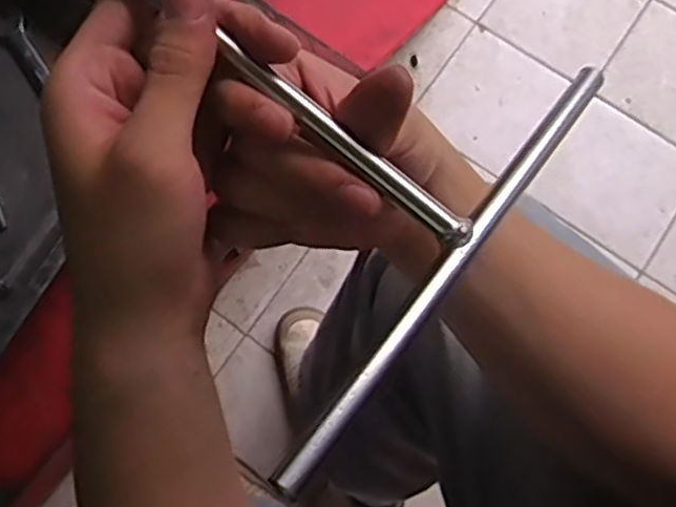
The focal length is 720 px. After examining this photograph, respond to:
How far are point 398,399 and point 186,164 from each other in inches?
15.11

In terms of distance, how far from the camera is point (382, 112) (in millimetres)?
230

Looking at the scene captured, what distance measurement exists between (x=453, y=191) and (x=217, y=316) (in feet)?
2.358

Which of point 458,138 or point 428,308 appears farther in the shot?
point 458,138

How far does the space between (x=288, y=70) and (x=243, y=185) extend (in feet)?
0.173

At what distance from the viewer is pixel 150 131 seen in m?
0.222

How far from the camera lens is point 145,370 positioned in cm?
26.2

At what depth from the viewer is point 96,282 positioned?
0.793 feet

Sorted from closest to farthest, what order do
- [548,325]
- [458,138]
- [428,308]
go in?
[428,308] < [548,325] < [458,138]

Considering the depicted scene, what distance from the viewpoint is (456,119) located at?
3.624ft

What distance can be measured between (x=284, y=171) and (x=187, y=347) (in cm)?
8.2

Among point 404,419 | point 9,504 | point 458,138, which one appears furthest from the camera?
point 458,138

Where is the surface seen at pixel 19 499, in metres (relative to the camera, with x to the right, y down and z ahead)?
(-0.213, 0.164, 0.480)

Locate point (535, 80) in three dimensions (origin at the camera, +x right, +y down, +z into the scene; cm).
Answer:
(30.8, -27.2, 113.9)

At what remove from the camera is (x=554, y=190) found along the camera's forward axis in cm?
108.0

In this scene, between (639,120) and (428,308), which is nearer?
(428,308)

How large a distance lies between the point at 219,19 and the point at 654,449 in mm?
310

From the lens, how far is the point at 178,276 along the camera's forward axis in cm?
25.1

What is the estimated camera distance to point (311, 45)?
55.4 centimetres

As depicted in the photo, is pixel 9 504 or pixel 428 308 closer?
pixel 428 308

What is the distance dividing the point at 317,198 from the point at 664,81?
103.3 centimetres

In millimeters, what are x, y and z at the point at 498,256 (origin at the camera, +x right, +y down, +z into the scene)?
(78, 1, 364)

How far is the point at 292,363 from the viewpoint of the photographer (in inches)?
37.93
